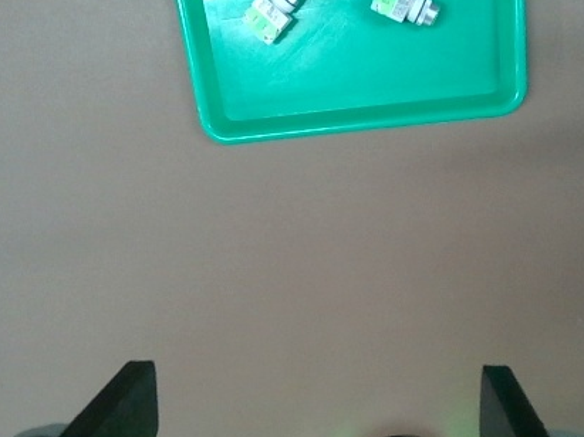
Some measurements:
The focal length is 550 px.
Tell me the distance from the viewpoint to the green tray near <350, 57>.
Approximately 56.2 cm

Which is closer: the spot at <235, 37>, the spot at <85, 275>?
The spot at <235, 37>

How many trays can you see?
Just one.

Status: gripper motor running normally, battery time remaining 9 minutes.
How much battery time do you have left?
9 minutes.

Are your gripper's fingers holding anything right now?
No, there is nothing between my gripper's fingers.

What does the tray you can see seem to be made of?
It seems to be made of plastic.

